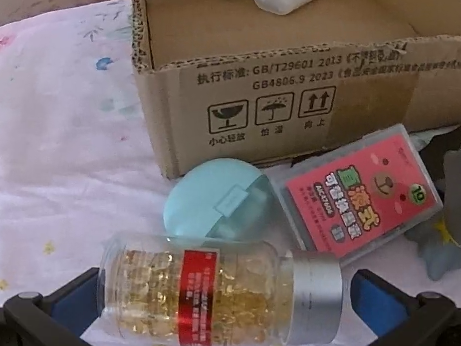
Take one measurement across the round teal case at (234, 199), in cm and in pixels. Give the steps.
Real span: about 5.1 cm
Opposite edges: (169, 194), (272, 202)
Apparent span = sqrt((272 - 169)^2 + (202 - 194)^2) = 103 px
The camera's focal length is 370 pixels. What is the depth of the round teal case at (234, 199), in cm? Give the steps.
Distance = focal length * real span / apparent span = 370 * 5.1 / 103 = 18.3 cm
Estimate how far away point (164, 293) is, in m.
0.126
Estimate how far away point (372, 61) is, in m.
0.173
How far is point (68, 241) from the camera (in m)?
0.183
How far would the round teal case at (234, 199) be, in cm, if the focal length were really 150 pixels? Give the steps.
Distance = focal length * real span / apparent span = 150 * 5.1 / 103 = 7.4 cm
